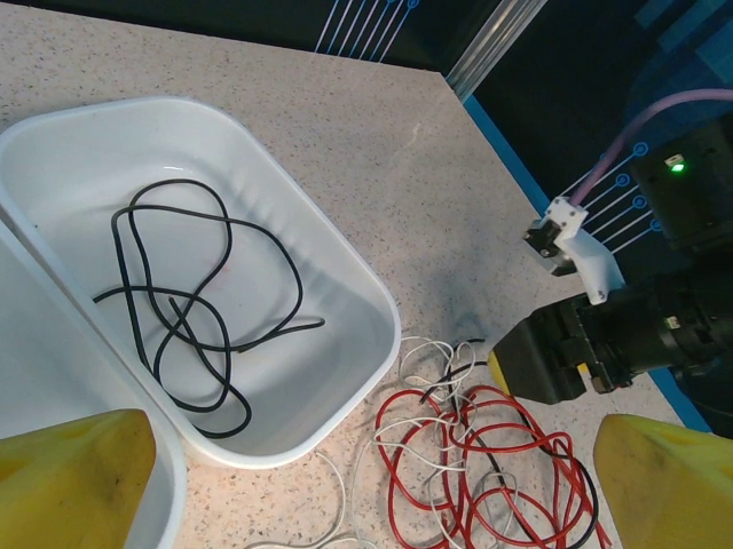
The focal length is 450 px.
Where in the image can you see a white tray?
[378, 309]

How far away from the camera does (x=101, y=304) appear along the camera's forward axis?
273 mm

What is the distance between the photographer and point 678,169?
0.783 ft

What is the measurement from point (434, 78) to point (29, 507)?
0.72m

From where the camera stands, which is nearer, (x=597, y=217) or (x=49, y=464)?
(x=49, y=464)

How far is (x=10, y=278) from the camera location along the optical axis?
0.23 metres

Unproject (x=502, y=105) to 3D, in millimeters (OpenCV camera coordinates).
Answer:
(217, -268, 708)

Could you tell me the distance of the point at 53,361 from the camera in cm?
23.9

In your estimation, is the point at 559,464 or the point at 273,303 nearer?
the point at 273,303

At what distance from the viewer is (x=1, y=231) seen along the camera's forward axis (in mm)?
211

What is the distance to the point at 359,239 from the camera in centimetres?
42.0

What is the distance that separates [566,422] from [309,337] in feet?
0.89

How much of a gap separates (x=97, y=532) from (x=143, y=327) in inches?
8.79

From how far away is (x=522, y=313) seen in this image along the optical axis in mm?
482

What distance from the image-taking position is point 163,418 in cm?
20.3

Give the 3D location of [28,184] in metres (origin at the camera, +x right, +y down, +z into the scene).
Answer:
(-0.198, -0.052, 0.258)

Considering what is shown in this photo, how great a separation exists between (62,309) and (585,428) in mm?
447

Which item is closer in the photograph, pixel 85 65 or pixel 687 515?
pixel 687 515
